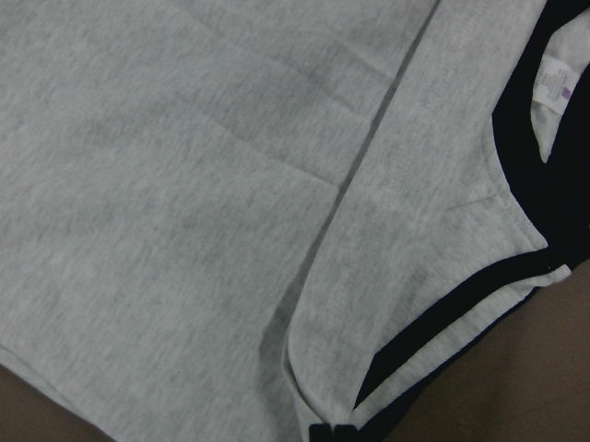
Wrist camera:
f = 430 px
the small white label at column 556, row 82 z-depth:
214 mm
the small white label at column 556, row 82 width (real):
19 mm
